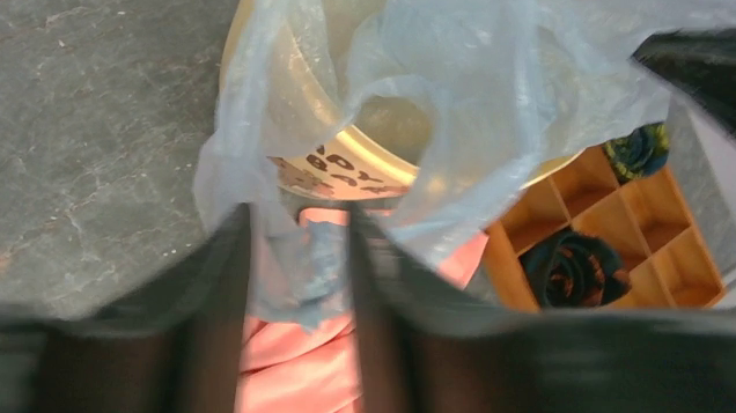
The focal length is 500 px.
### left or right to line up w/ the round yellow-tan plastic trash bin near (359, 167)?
Right.

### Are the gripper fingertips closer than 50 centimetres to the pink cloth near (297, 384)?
Yes.

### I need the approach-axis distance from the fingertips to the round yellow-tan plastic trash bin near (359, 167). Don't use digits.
Nine centimetres.

